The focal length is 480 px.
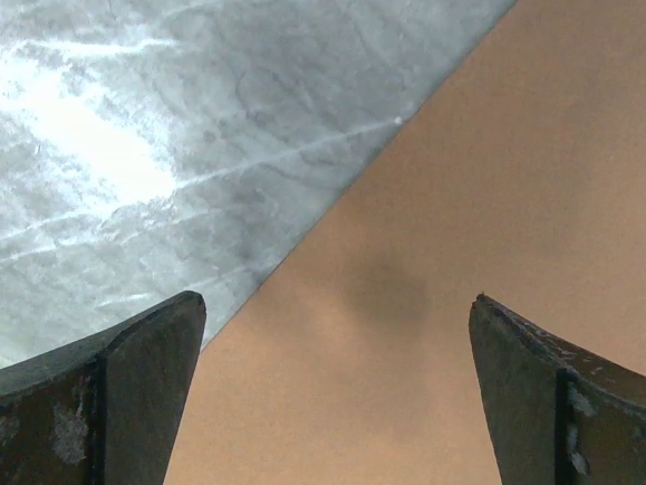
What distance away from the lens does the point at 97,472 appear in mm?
91

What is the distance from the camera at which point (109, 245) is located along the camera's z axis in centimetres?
17.4

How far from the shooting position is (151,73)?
15.3cm

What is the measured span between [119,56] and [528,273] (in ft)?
0.546

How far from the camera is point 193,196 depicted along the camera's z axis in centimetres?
16.9

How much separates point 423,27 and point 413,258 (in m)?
0.082

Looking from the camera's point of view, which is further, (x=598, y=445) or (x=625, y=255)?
(x=625, y=255)

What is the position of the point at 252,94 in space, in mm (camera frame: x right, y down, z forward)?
(-22, -48, 158)

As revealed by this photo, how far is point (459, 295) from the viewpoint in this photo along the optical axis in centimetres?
19.3

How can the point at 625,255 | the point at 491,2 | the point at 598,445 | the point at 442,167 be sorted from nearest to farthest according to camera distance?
the point at 598,445, the point at 491,2, the point at 442,167, the point at 625,255

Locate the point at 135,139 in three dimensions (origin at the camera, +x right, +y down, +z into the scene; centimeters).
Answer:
(-6.1, -3.4, 16.1)

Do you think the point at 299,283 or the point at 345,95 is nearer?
the point at 345,95

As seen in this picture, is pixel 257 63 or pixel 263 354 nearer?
pixel 257 63

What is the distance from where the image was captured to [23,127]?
157mm

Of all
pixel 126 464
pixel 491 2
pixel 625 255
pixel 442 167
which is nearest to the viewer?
pixel 126 464

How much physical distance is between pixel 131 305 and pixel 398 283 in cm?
10.2

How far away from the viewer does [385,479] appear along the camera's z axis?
0.760ft

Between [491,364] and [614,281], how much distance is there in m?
0.110

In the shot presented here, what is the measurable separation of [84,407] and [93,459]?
0.036 ft

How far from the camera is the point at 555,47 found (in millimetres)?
158

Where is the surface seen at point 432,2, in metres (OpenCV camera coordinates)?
(0.035, -0.076, 0.150)

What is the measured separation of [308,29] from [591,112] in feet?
0.344

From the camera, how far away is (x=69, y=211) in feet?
0.552
